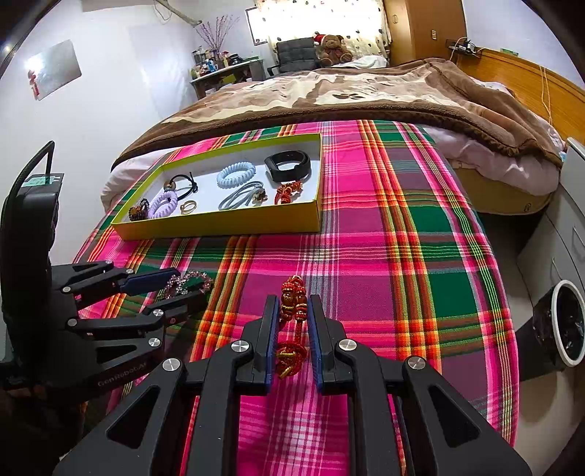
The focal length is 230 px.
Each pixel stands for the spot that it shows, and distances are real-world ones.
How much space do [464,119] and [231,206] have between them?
1.859ft

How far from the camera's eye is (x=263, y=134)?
38.4 cm

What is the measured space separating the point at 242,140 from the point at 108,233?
295 millimetres

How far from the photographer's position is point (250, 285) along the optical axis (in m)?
0.17

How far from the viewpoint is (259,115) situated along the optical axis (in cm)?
51.8

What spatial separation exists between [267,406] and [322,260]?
0.12m

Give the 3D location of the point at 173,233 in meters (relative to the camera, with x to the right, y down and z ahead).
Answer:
(-0.129, -0.013, 0.224)

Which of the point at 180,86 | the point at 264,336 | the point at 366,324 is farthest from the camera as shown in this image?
the point at 180,86

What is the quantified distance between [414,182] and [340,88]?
3.035ft

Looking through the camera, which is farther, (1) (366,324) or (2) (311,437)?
(1) (366,324)

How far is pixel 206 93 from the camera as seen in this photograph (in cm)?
198.3

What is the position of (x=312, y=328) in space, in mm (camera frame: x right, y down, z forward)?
(10, 36, 94)

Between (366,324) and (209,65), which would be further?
(209,65)

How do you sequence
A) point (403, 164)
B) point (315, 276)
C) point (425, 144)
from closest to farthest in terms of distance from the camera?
point (315, 276), point (403, 164), point (425, 144)

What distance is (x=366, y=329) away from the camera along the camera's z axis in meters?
0.13

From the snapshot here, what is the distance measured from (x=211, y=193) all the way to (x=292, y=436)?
27.0 cm

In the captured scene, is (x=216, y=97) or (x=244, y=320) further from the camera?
(x=216, y=97)

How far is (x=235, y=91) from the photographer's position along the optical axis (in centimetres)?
120.9

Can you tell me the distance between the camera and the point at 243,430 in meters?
0.10

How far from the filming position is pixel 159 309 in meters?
0.13

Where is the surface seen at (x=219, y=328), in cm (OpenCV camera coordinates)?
(-5.2, 6.0, 15.2)

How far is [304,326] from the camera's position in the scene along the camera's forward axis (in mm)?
119

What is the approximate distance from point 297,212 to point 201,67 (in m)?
2.75
